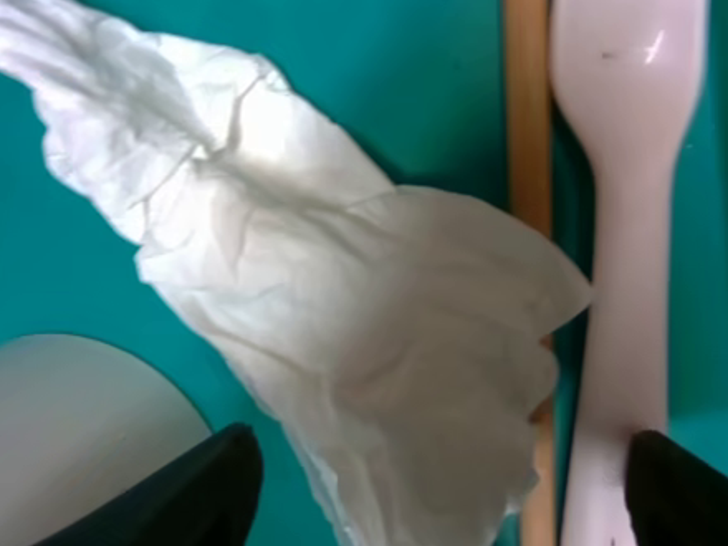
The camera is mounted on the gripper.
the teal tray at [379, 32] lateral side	Left
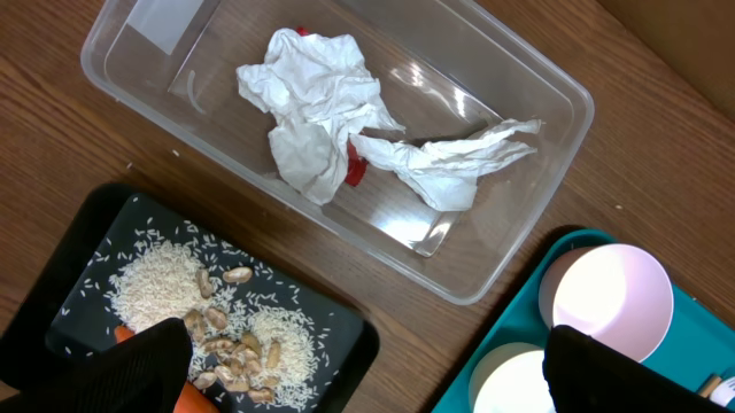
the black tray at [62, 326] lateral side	Left
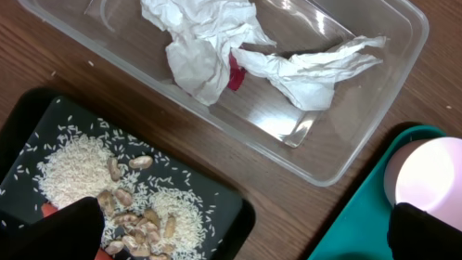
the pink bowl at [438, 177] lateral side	Right
